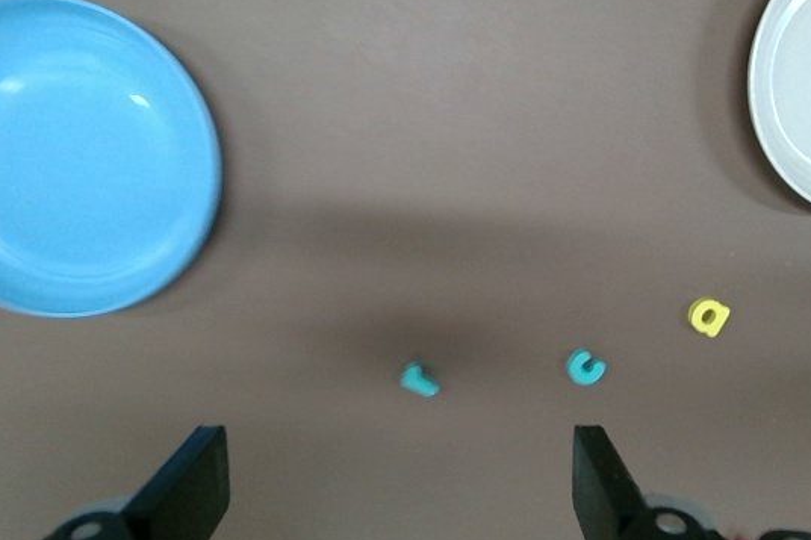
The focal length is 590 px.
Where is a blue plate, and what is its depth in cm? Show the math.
Position in the image: (87, 171)
Edges: (85, 2), (85, 315)
Apparent size = 315 − 2 = 313 px
Actual size ≈ 19.4 cm
Distance = focal length × actual size ÷ apparent size = 590 × 19.4 ÷ 313 = 36.6 cm
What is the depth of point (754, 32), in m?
0.393
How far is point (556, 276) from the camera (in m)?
0.413
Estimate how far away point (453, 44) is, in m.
0.382
